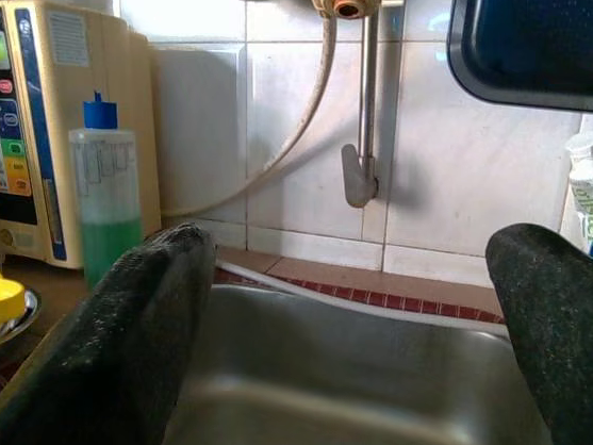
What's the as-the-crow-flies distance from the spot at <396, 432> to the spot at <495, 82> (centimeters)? 39.2 cm
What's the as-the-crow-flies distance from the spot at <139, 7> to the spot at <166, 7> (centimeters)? 4.2 cm
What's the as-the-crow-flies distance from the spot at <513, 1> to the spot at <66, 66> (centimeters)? 44.0 cm
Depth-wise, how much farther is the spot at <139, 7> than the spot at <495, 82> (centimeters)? 15.3 cm
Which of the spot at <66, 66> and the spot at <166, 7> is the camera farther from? the spot at <166, 7>
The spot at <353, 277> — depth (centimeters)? 52.9 cm
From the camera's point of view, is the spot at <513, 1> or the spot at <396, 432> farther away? the spot at <396, 432>
